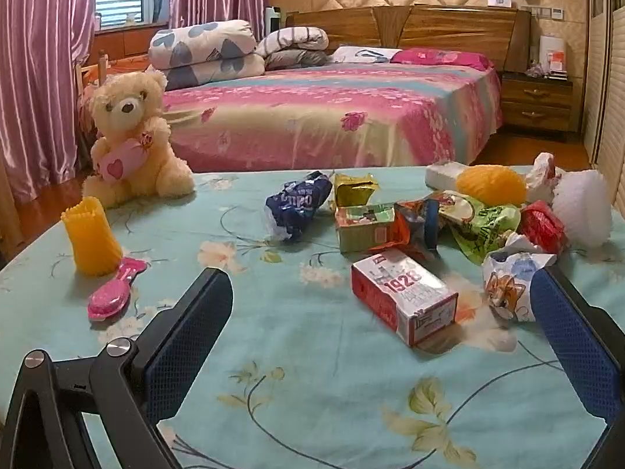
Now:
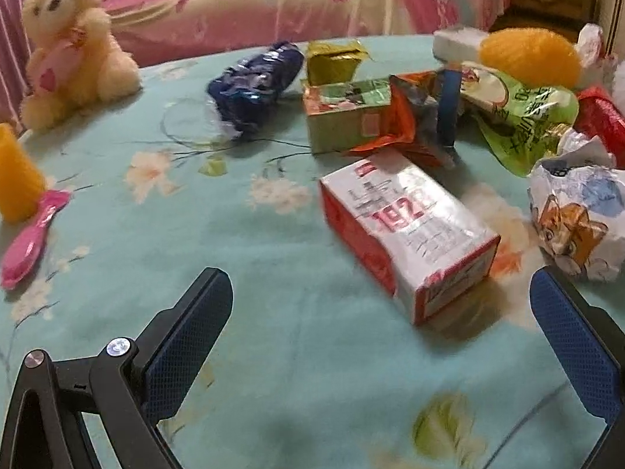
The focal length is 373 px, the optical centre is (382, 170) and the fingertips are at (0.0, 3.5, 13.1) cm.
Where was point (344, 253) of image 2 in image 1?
[366, 309]
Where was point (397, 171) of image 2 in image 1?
[399, 261]
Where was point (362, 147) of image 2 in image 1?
[376, 247]
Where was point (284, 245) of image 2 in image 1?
[326, 305]
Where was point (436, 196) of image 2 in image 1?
[421, 274]
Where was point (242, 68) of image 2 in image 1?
[292, 190]
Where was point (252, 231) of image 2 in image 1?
[305, 296]
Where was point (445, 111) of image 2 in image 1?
[429, 226]
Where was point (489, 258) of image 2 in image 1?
[453, 307]
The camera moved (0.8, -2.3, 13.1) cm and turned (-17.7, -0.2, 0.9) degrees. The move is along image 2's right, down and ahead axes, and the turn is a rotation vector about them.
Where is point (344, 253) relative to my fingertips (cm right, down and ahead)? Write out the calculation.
Match in image 1: (366, 309)
Lens distortion: too large to triangulate
Depth by eye ≈ 19.1 cm
Right of the camera ≈ -2.0 cm
Down from the camera ≈ 4.4 cm
From the fingertips = (right, down, depth) - fingertips = (-2.0, 4.4, 19.1) - (0.0, 3.5, 13.1) = (-2.0, 0.9, 6.0) cm
Between the fingers? no
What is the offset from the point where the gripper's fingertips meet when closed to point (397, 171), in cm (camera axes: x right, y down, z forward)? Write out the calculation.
Match in image 1: (399, 261)
Lens distortion: small
Corrected for the turn = (399, 261) rotated by (17.7, 0.2, -0.9) degrees = (400, 144)
Parallax in y = 144 - 171 = -27 px
Pixels from centre = 144 - 170 = -26 px
Depth = (focal length * move down - pixels from centre * move ahead) / parallax = (373 * (-2.3) - (-26) * 13.1) / (-27) = (-857.9 - (-340.6)) / (-27) = -517.3 / (-27) = 19.2 cm
Right of the camera = (x - centre x) * depth / focal length = (397 - 382) * 19.2 / 373 = 0.8 cm
Down from the camera = (y - centre y) * depth / focal length = (171 - 170) * 19.2 / 373 = 0.1 cm
From the fingertips = (right, down, depth) - fingertips = (0.8, 0.1, 19.2) - (0.0, 3.5, 13.1) = (0.8, -3.4, 6.1) cm
Between the fingers? no
